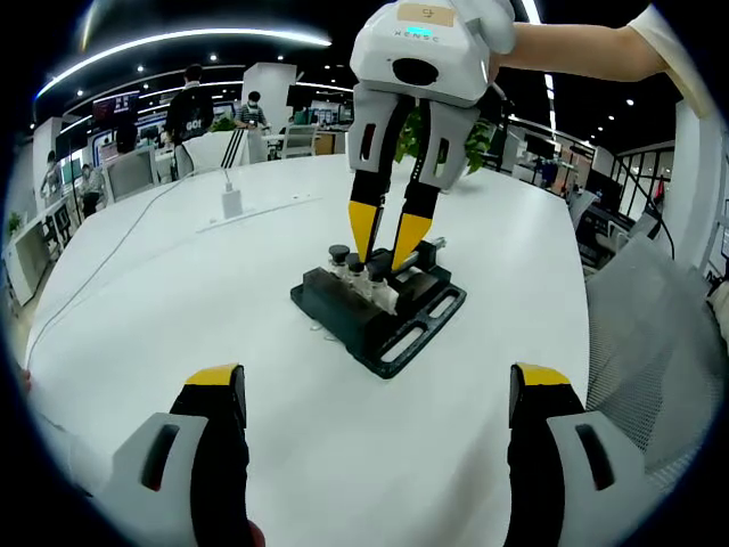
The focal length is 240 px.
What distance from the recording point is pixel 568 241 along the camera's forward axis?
20.73 inches

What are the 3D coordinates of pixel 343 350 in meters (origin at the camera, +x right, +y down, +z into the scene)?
(-0.025, 0.071, 0.193)

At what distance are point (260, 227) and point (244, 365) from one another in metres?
0.27

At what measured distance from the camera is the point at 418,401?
0.515ft

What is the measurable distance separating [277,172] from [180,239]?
0.52 meters

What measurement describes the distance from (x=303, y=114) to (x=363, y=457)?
4.54 metres

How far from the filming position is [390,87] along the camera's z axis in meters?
0.12

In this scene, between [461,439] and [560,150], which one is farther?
[560,150]

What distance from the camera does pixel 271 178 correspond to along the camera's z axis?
683 millimetres

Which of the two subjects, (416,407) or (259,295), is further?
(259,295)

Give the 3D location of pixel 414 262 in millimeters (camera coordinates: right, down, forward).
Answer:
(45, -4, 265)

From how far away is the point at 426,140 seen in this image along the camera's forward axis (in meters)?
0.14

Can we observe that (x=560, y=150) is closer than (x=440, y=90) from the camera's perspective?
No

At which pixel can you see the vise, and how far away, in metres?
(399, 329), 0.210 metres

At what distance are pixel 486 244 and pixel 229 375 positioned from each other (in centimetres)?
43.1

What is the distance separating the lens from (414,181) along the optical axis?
15.1 centimetres

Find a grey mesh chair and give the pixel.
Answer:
(649, 329)

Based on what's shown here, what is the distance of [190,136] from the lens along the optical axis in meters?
1.42

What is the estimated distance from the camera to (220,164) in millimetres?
838
